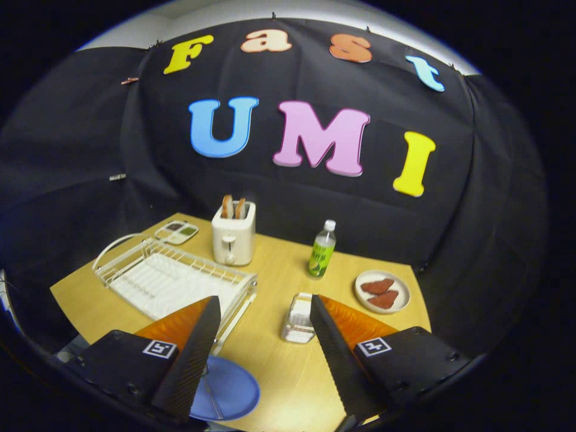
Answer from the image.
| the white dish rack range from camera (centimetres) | 44.5 |
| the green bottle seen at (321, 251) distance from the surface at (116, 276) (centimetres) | 62.0 |
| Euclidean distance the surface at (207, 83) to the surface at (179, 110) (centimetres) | 19.7 |
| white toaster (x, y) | (234, 239) |
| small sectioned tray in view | Yes |
